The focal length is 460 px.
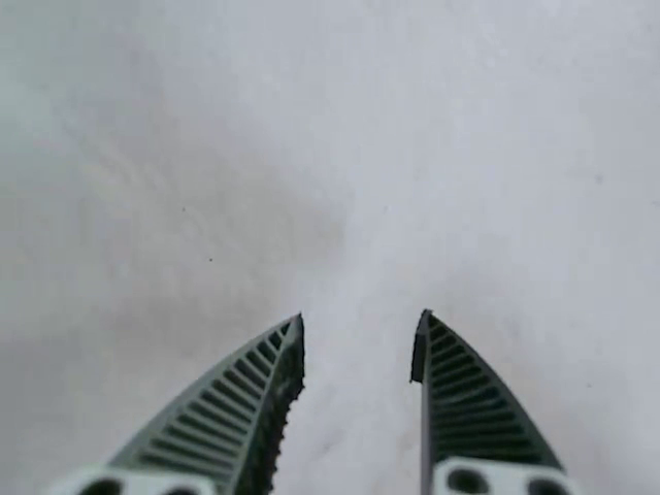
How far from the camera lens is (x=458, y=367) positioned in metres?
0.10

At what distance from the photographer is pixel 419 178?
178mm

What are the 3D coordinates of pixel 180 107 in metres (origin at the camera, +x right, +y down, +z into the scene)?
(-0.052, -0.050, 0.163)

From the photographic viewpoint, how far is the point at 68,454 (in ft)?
0.45

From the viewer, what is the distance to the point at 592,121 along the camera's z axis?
0.20 meters

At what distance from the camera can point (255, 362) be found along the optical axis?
105mm

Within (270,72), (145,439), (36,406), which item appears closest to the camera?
(145,439)

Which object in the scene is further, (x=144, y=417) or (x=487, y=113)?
(x=487, y=113)

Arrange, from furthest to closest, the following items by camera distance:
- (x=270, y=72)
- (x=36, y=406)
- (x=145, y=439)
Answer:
(x=270, y=72), (x=36, y=406), (x=145, y=439)

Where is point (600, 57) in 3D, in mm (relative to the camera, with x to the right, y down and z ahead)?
(120, -87, 208)

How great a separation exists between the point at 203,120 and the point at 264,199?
3.5 cm

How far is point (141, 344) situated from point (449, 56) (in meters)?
0.16

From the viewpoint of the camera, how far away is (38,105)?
0.503 ft

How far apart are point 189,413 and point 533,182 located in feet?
0.52

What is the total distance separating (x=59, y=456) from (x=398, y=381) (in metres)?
0.11

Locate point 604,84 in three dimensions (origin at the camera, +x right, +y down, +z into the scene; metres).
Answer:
(0.121, -0.074, 0.205)

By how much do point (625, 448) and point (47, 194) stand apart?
223 mm

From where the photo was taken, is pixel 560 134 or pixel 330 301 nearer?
pixel 330 301

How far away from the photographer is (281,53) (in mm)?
175

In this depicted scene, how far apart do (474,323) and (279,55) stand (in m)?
0.12

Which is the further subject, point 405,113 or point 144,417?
point 405,113

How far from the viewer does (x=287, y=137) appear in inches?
6.68

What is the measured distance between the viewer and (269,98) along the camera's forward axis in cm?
17.1
